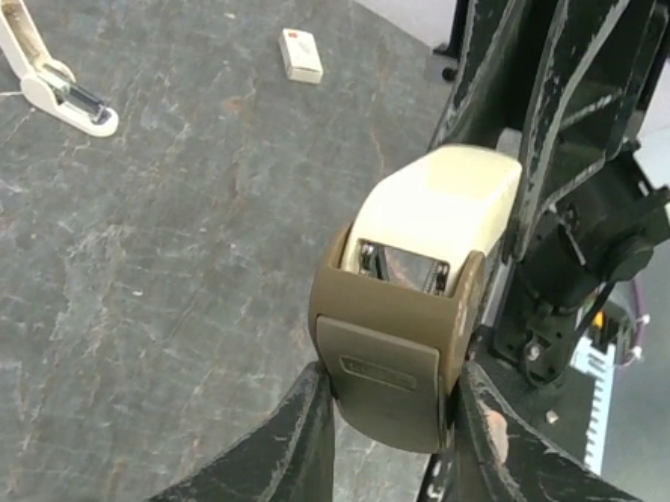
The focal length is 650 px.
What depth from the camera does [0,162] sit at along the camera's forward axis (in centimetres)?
46.7

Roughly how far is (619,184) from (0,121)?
0.44 m

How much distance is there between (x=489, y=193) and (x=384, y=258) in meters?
0.02

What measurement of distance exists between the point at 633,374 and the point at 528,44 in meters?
0.46

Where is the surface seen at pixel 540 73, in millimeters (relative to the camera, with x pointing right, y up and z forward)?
(54, 46, 168)

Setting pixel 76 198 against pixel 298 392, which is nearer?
pixel 298 392

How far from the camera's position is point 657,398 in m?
0.54

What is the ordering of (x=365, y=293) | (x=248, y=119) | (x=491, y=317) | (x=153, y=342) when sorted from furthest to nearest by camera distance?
(x=248, y=119) → (x=491, y=317) → (x=153, y=342) → (x=365, y=293)

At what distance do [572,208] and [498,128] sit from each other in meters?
0.33

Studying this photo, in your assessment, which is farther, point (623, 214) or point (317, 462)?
point (623, 214)

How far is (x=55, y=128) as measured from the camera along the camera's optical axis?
19.63 inches

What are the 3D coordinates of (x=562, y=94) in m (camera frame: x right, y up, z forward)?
(0.058, 0.040, 0.164)

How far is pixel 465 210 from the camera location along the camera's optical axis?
0.374 feet

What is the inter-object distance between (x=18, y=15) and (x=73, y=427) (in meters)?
0.29

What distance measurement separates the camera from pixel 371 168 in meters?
0.59

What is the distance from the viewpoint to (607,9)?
16.6cm

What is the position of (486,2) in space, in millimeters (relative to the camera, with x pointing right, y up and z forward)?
(41, 67, 176)

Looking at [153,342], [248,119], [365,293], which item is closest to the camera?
[365,293]

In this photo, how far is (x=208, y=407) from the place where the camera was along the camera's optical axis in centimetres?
40.8

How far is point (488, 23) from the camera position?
17.5 cm

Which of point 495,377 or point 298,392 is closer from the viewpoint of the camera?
point 298,392

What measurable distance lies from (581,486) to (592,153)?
14.3 centimetres

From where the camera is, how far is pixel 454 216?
113 millimetres
